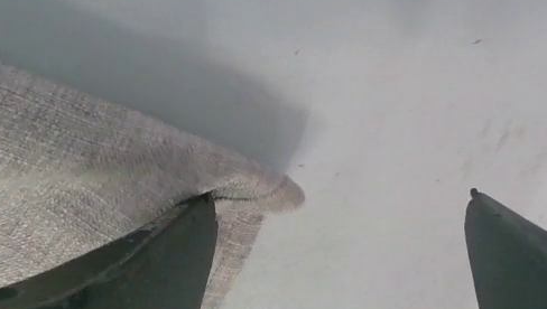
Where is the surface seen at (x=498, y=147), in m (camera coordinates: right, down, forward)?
(0.098, -0.003, 0.200)

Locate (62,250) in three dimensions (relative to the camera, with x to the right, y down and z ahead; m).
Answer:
(-0.061, 0.028, 0.153)

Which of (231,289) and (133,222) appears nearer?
(133,222)

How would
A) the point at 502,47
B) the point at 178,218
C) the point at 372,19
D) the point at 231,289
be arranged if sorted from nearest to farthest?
the point at 178,218 → the point at 372,19 → the point at 502,47 → the point at 231,289

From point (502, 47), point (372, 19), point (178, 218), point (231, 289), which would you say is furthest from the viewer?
point (231, 289)

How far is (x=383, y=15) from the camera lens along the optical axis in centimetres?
15.0

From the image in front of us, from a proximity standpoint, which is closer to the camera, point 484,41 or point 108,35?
point 108,35

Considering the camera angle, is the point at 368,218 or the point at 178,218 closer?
the point at 178,218

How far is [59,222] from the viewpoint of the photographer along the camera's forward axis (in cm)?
14.8

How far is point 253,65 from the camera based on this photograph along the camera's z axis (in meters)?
0.15

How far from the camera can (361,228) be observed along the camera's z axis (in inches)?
7.87

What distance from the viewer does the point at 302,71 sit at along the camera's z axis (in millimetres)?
152

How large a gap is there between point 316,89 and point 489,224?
0.231 feet

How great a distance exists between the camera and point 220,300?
194 mm

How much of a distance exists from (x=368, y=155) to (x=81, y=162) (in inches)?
3.78

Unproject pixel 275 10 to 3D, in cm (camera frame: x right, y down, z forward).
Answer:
(0.1, -4.1, 13.9)

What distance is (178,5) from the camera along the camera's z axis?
13.1 centimetres

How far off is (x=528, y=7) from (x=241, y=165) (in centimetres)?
11.9

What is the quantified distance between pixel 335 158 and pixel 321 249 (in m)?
0.04

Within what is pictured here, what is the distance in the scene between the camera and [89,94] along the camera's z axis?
0.440 feet

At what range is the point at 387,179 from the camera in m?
0.19

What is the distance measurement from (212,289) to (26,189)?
77 millimetres

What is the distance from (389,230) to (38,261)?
0.13 metres
